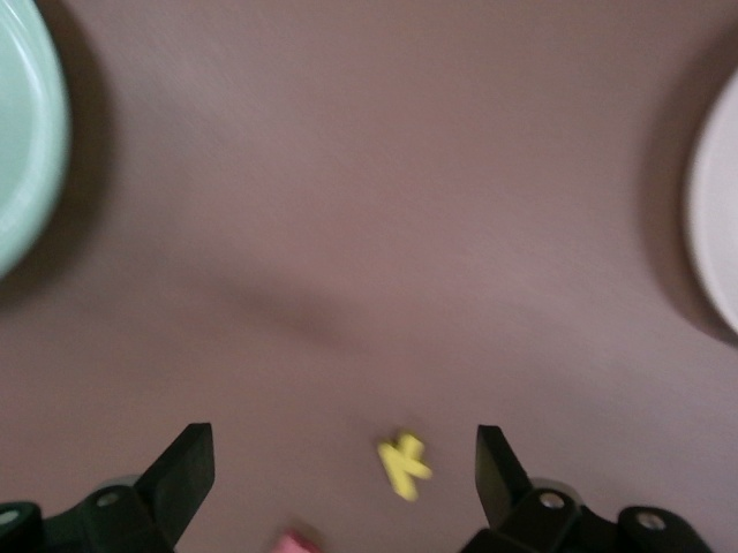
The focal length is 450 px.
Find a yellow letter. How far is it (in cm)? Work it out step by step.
Location: (403, 464)
Edge pixels: (386, 475), (423, 460)
Apparent size = √((423 - 386)² + (475 - 460)²) = 40 px
Physical size ≈ 2.2 cm
Distance = focal length × physical size / apparent size = 450 × 2.2 / 40 = 24.8 cm
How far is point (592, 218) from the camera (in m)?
0.245
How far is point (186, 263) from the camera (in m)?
0.238
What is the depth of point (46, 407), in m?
0.245
